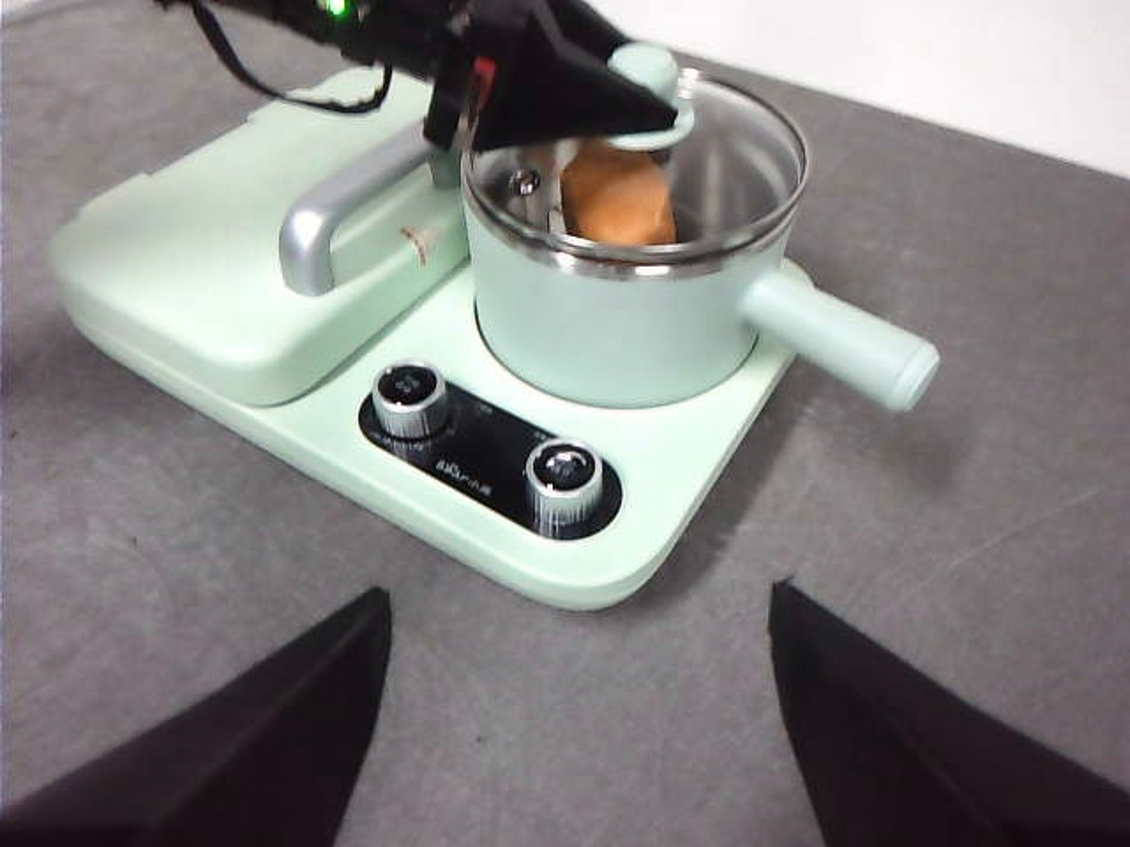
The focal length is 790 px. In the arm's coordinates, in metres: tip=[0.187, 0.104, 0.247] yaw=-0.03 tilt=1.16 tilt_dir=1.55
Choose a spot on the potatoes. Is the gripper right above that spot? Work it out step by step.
Potatoes: pixel (618, 194)
Spot straight below the gripper: below the picture
Offset right in the picture ≈ 0.016 m
Offset up in the picture ≈ 0.261 m
Picture right, in the arm's axes = (cos(yaw), sin(yaw)) = (cos(-0.03), sin(-0.03)) = (1.000, -0.030)
Picture up, in the arm's axes = (-sin(yaw), cos(yaw)) = (0.030, 1.000)
Move = offset right × picture right + offset up × picture up = 0.016 × (1.000, -0.030) + 0.261 × (0.030, 1.000) = (0.024, 0.261) m
Goal = tip + move = (0.187, 0.104) + (0.024, 0.261) = (0.211, 0.365) m
Length of the move = √(0.024² + 0.261²) = 0.262 m
Lined up (within 0.02 m)? 0.262 ≥ 0.02, so no
